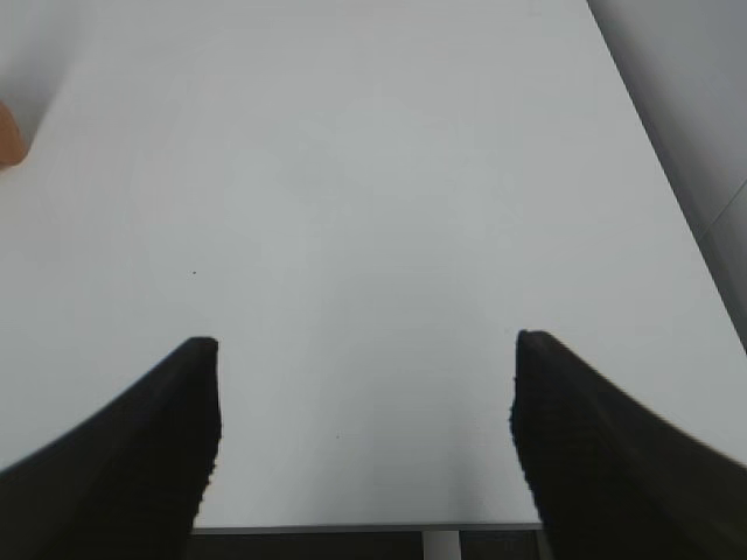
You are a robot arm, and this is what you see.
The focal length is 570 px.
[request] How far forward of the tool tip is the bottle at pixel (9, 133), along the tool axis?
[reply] 34.7 cm
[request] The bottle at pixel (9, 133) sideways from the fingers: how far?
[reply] 26.7 cm left
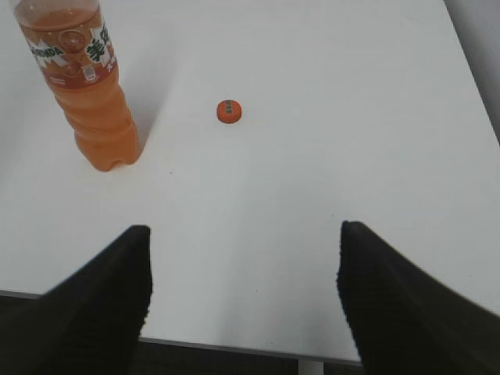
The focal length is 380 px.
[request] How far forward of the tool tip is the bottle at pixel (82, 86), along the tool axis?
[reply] 22.8 cm
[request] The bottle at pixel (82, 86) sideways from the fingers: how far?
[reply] 13.4 cm left
